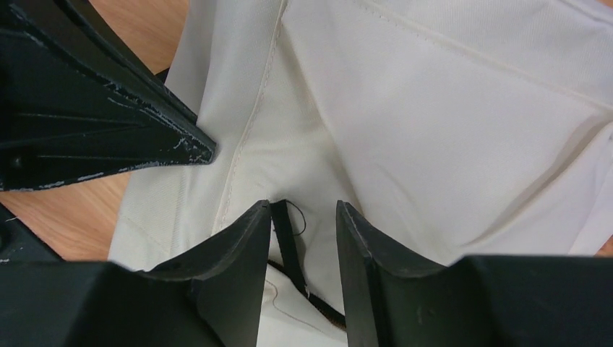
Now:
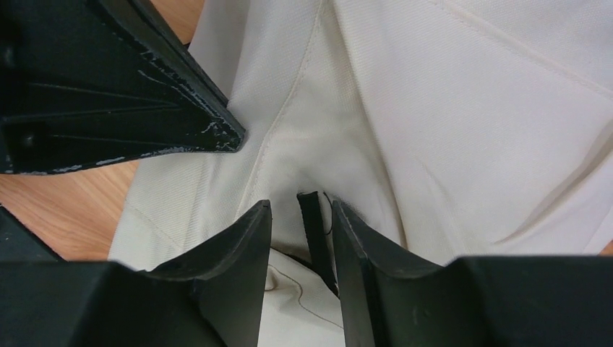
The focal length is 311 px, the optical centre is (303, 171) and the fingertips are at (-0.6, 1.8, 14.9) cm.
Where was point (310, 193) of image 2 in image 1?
[280, 201]
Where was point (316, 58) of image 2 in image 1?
[275, 77]
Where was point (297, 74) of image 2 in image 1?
[258, 91]
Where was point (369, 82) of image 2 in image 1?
[326, 96]
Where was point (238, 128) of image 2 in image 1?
[208, 142]
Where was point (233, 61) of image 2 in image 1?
[203, 82]
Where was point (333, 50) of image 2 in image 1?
[290, 69]
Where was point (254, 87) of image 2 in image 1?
[220, 106]
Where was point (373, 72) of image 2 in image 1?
[329, 87]
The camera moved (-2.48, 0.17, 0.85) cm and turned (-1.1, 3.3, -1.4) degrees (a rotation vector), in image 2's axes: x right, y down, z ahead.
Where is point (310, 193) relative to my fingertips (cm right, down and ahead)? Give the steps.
Same point in image 1: (280, 201)
Lens distortion: small
With the camera's turn undone = (280, 201) rotated by (1.1, -3.3, 1.4) degrees = (261, 194)
Shift in x = 261 - 310 = -49 px
Pixels from centre = 261 - 303 = -42 px
Depth = (focal length * move right - pixels from centre * move ahead) / shift = (311 * (-2.48) - (-42) * 0.85) / (-49) = (-771.28 - (-35.7)) / (-49) = -735.58 / (-49) = 15.0 cm
Right of the camera = (x - centre x) * depth / focal length = (310 - 303) * 15.0 / 311 = 0.3 cm
Down from the camera = (y - centre y) * depth / focal length = (193 - 171) * 15.0 / 311 = 1.1 cm
From the fingertips = (right, down, depth) - fingertips = (0.3, 1.1, 15.0) - (-0.6, 1.8, 14.9) = (0.9, -0.7, 0.1) cm
Would closing now pinch that exact spot? maybe
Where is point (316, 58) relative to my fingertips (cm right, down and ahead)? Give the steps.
Same point in image 1: (275, 77)
Lens distortion: small
With the camera's turn undone = (275, 77) rotated by (1.1, -3.3, 1.4) degrees = (259, 69)
Shift in x = 259 - 316 = -57 px
Pixels from centre = 259 - 303 = -44 px
Depth = (focal length * move right - pixels from centre * move ahead) / shift = (311 * (-2.48) - (-44) * 0.85) / (-57) = (-771.28 - (-37.4)) / (-57) = -733.88 / (-57) = 12.9 cm
Right of the camera = (x - centre x) * depth / focal length = (316 - 303) * 12.9 / 311 = 0.5 cm
Down from the camera = (y - centre y) * depth / focal length = (58 - 171) * 12.9 / 311 = -4.7 cm
From the fingertips = (right, down, depth) - fingertips = (0.5, -4.7, 12.9) - (-0.6, 1.8, 14.9) = (1.1, -6.5, -2.0) cm
Would closing now pinch that exact spot? no
